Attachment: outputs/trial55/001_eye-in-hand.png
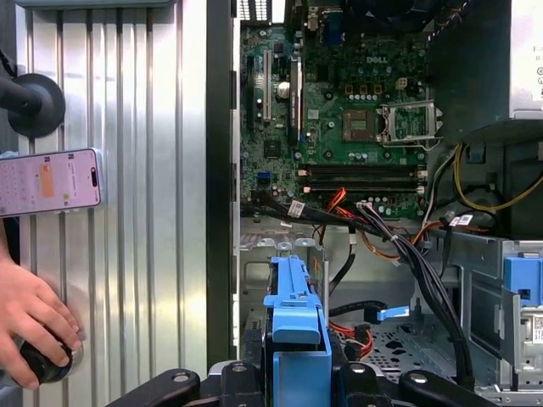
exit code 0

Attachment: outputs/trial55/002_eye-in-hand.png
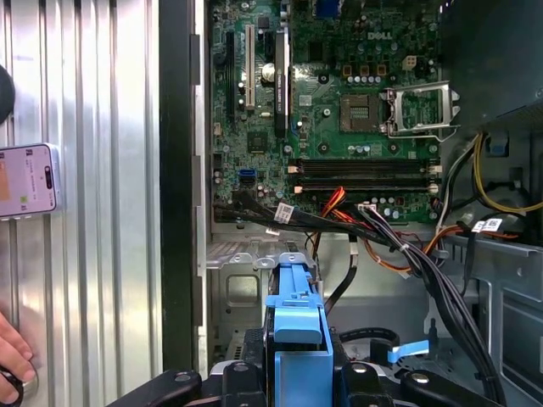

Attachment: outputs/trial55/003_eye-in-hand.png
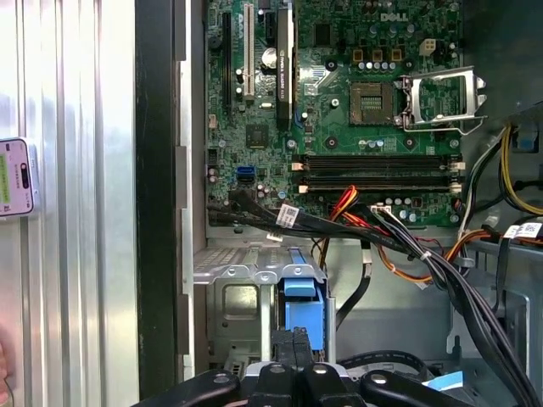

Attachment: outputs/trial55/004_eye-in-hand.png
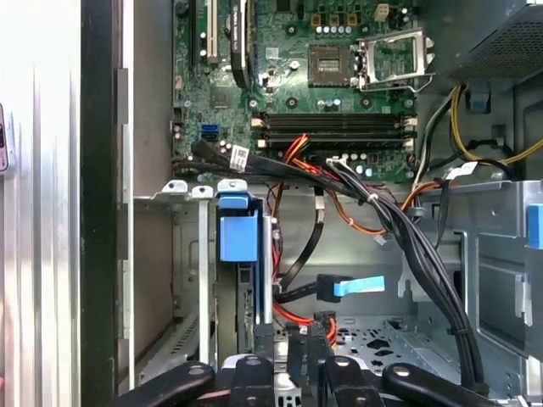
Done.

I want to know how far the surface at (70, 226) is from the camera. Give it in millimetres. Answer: about 355 millimetres
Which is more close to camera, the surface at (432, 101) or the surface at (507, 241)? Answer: the surface at (507, 241)
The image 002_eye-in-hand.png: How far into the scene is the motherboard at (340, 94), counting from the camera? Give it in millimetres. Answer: about 360 millimetres
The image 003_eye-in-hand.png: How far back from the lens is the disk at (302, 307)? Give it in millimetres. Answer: about 186 millimetres
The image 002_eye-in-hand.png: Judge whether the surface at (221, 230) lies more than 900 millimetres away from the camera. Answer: no
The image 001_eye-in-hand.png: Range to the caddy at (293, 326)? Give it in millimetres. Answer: about 121 millimetres
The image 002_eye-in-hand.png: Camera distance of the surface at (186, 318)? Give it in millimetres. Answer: about 207 millimetres
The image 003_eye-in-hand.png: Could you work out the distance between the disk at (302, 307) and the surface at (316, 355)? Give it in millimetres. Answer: about 31 millimetres
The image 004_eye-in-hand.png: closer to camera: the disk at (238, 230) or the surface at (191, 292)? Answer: the disk at (238, 230)
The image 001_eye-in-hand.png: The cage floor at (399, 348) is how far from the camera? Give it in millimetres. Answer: about 393 millimetres
